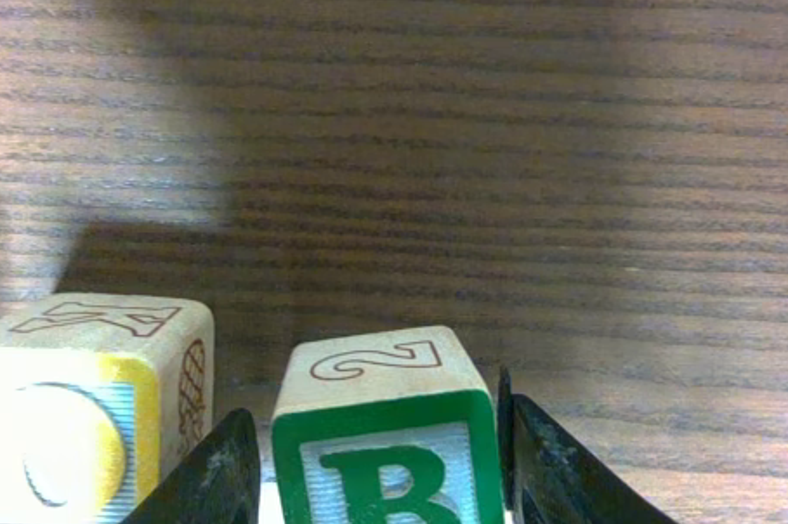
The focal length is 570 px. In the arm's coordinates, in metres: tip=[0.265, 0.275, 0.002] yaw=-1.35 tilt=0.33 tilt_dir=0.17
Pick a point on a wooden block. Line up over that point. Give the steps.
Wooden block: at (70, 419)
Spot straight below the gripper: (366, 457)
Gap right in the image ≈ -0.039 m
Gap up in the image ≈ 0.015 m
Image right, in the arm's axes = (cos(yaw), sin(yaw)) = (cos(-1.35), sin(-1.35)) = (0.219, -0.976)
Image up, in the arm's axes = (-sin(yaw), cos(yaw)) = (0.976, 0.219)
Move = gap right × image right + gap up × image up = -0.039 × (0.219, -0.976) + 0.015 × (0.976, 0.219) = (0.006, 0.041) m
Goal = tip + move = (0.265, 0.275) + (0.006, 0.041) = (0.271, 0.316) m
Distance to move = √(0.006² + 0.041²) = 0.041 m
Lined up already (within 0.02 m)? 0.041 ≥ 0.02, so no
